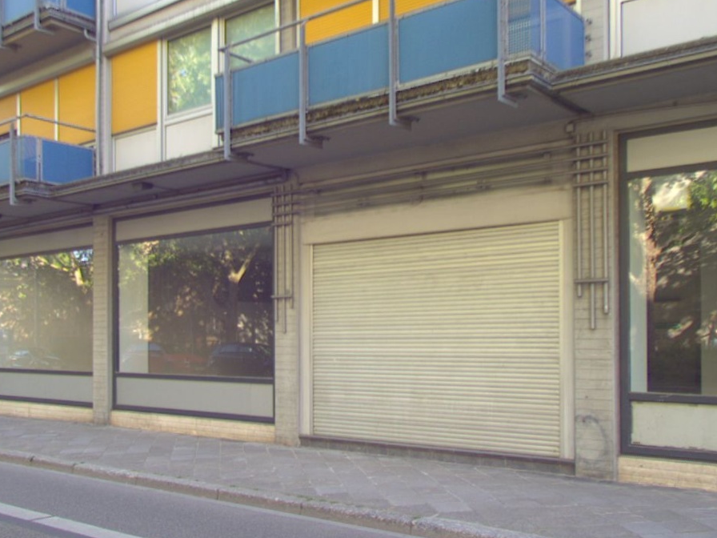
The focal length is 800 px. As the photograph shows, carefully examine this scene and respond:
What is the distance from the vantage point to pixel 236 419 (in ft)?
35.9

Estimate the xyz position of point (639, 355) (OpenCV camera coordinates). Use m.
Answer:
(2.77, 0.86, 8.33)

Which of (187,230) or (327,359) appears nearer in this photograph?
(327,359)

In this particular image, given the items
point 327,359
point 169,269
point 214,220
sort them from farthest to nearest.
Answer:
point 169,269 > point 214,220 > point 327,359

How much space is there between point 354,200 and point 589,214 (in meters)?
2.91

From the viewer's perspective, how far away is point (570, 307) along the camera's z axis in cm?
849

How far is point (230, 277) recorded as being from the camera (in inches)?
820

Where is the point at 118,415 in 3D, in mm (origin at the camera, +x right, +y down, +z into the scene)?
(-3875, 2311, 12479)

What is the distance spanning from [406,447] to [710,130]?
14.6 ft

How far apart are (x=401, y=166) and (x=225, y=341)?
11888 mm

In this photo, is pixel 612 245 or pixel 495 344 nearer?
pixel 612 245

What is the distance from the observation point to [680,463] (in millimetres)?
7771

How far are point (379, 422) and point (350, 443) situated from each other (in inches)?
19.3

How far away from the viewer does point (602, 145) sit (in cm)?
833

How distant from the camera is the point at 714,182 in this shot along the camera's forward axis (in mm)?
8703

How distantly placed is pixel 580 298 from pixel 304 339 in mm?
3610

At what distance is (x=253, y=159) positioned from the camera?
32.4ft

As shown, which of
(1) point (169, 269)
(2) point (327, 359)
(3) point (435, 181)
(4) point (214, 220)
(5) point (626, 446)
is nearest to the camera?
(5) point (626, 446)

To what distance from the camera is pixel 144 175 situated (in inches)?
425

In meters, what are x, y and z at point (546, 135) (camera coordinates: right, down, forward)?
(1.91, -1.33, 8.70)

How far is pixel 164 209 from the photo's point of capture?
12162 mm

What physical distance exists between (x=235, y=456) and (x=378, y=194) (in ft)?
11.7
